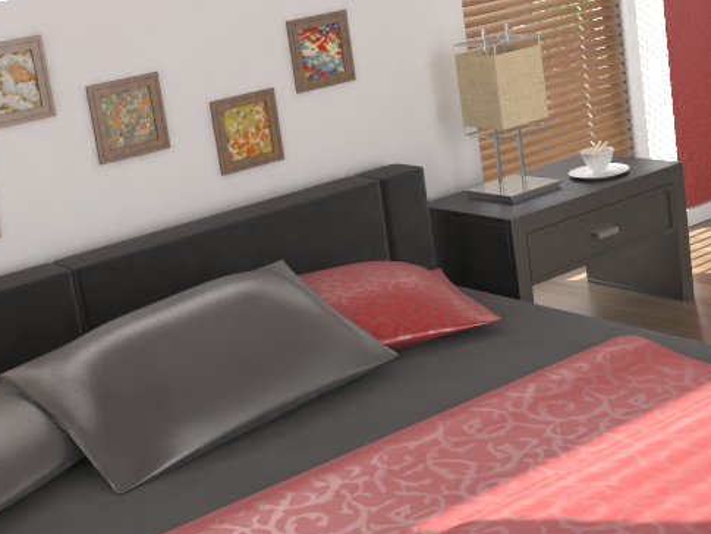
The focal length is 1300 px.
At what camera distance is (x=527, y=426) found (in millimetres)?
2385

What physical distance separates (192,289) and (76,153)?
0.63 m

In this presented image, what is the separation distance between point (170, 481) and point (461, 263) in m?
1.50

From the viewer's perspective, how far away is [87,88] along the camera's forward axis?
320 centimetres

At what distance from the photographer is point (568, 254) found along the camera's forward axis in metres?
3.66

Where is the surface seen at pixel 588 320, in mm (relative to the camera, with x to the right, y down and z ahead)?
(530, 120, 2982)

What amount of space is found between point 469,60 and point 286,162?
602mm

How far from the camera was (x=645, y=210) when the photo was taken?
12.6 feet

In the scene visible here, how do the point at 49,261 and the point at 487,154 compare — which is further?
the point at 487,154

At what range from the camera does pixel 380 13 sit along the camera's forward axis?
3704 mm

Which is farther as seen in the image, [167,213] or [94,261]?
[167,213]

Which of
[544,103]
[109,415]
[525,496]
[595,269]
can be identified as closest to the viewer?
[525,496]

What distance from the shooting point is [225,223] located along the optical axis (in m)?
3.29

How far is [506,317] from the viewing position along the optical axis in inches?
121

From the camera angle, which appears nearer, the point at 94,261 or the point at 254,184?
the point at 94,261

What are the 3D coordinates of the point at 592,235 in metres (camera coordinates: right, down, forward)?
(0.67, -0.09, 3.71)

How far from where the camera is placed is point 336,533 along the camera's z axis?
2.09 m

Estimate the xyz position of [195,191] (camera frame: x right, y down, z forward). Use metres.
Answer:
(-0.42, -0.20, 3.43)

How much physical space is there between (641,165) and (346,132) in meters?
0.92

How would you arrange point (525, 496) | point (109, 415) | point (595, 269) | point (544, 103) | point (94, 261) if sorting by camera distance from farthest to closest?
point (595, 269)
point (544, 103)
point (94, 261)
point (109, 415)
point (525, 496)

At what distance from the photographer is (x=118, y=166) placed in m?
3.29

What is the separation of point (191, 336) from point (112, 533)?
0.50 meters

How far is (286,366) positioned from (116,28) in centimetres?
108
